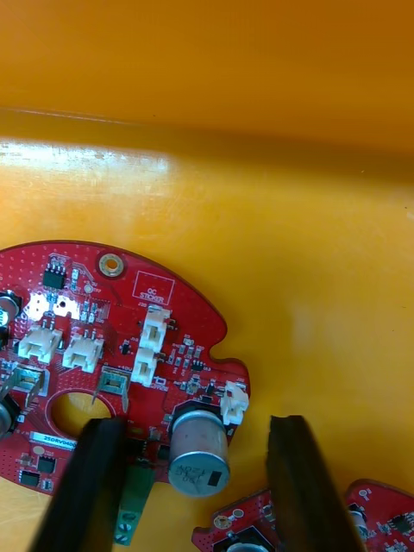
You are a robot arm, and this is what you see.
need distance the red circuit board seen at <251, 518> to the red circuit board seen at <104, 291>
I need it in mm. 90 millimetres
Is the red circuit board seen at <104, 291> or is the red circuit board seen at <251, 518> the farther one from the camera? the red circuit board seen at <251, 518>
